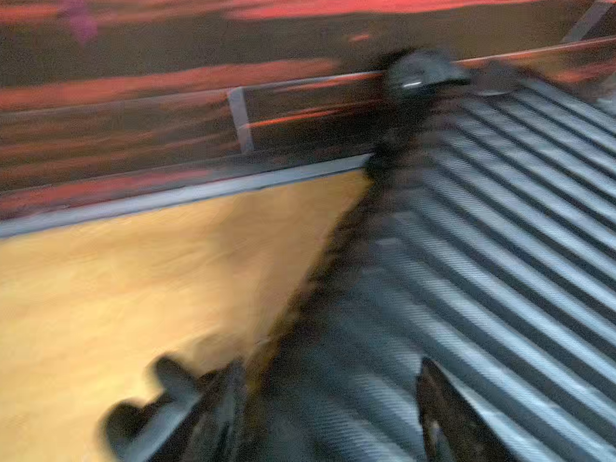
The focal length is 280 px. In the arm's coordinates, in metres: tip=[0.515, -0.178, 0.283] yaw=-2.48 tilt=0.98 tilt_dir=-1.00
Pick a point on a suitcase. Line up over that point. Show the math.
Suitcase: pixel (525, 217)
Where the gripper would land: (303, 371)
Error right in the image ~ 0.150 m
Error up in the image ~ 0.086 m
Image right, in the arm's axes = (cos(yaw), sin(yaw)) = (cos(-2.48), sin(-2.48)) = (-0.789, -0.614)
Image up, in the arm's axes = (-sin(yaw), cos(yaw)) = (0.614, -0.789)
Move = error right * image right + error up * image up = 0.150 * (-0.789, -0.614) + 0.086 * (0.614, -0.789) = (-0.066, -0.160) m
Goal = tip + move = (0.515, -0.178) + (-0.066, -0.160) = (0.449, -0.338) m
Length of the move = sqrt((-0.066)**2 + (-0.160)**2) = 0.173 m
Lined up to begin with (within 0.02 m)? 0.173 >= 0.02, so no
